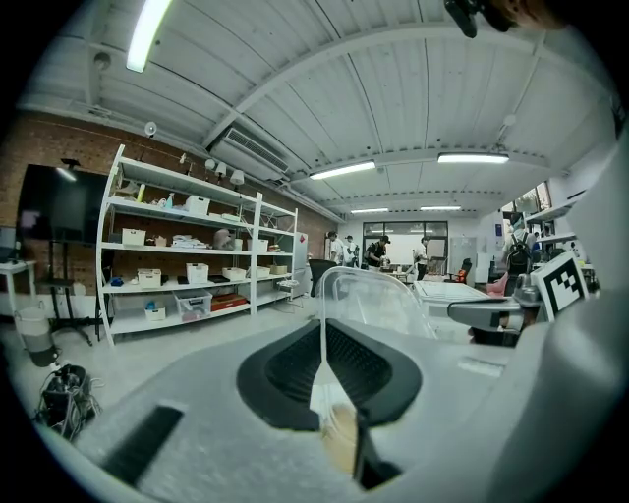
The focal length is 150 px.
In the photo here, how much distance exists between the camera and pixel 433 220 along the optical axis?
14.104ft

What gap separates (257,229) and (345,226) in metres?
4.101

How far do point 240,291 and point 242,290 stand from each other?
0.042 m

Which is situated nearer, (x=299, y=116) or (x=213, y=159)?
(x=299, y=116)

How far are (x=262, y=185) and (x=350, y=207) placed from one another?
3082mm

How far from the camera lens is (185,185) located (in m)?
1.359

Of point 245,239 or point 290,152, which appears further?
point 245,239

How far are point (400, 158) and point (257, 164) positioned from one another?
2.314 meters

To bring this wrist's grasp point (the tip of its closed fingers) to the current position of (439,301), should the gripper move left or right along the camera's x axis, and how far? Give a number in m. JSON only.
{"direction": "right", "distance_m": 0.822}

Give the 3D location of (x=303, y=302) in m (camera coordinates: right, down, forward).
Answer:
(-0.299, 1.068, 2.813)

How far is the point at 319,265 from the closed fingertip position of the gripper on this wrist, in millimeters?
1893

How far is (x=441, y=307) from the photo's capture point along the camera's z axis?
1.111 meters

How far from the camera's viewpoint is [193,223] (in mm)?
1743

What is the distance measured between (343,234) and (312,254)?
6.416 ft

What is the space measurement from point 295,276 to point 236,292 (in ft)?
3.794

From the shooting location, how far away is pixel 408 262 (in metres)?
4.713

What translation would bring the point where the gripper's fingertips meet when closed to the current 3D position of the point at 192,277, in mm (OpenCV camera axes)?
(-1437, 282, 1258)

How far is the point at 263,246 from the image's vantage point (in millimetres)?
2335

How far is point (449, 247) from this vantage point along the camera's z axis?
4037 millimetres

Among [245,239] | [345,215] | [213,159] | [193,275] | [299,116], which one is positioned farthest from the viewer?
[345,215]

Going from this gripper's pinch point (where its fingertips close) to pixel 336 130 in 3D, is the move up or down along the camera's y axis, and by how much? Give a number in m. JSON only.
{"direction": "up", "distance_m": 1.730}

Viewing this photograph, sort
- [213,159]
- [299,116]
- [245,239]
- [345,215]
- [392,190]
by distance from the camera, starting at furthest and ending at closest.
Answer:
[345,215]
[392,190]
[245,239]
[213,159]
[299,116]

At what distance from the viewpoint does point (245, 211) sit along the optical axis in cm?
252.2

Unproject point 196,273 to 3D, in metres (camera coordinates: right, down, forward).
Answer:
(-1.395, 0.293, 1.402)

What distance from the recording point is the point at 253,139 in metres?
1.837

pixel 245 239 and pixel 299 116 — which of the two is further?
pixel 245 239

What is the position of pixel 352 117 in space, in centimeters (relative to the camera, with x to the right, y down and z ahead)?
(43.5, -168.1, 151.6)
